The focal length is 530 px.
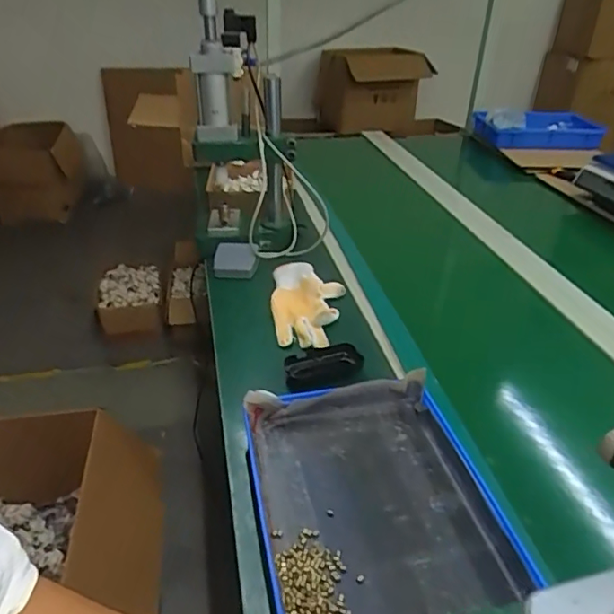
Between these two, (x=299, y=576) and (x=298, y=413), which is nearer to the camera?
(x=299, y=576)

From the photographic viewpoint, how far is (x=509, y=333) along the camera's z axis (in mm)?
1757

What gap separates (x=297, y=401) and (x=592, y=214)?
1189 millimetres

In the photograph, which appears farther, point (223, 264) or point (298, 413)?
point (223, 264)

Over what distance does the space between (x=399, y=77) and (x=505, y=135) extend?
106.7 cm

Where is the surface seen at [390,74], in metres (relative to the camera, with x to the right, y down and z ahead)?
(0.409, -1.144, 2.607)

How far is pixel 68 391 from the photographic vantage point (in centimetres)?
183.0

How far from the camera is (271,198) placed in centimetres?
109.9

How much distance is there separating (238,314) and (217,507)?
746 millimetres

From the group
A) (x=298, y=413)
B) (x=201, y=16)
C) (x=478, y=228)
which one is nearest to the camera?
(x=298, y=413)

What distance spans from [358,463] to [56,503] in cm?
104.6

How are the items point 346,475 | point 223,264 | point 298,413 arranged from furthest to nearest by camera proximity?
point 223,264
point 298,413
point 346,475

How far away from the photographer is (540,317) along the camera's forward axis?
1604 millimetres

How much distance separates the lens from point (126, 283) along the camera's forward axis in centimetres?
214.2

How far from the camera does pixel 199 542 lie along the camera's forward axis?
143.3cm

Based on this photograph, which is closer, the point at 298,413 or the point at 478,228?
the point at 298,413

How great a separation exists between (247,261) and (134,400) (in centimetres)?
97.9

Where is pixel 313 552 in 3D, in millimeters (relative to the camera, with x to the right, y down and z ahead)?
(7, 239, 514)

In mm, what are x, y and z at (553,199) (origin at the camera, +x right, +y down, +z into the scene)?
(705, -307, 1513)

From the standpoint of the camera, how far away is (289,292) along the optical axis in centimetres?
94.3

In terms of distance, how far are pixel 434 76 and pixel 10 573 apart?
8.283 ft

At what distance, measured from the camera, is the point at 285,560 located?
50.7 centimetres

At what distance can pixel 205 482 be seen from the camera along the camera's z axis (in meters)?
1.472
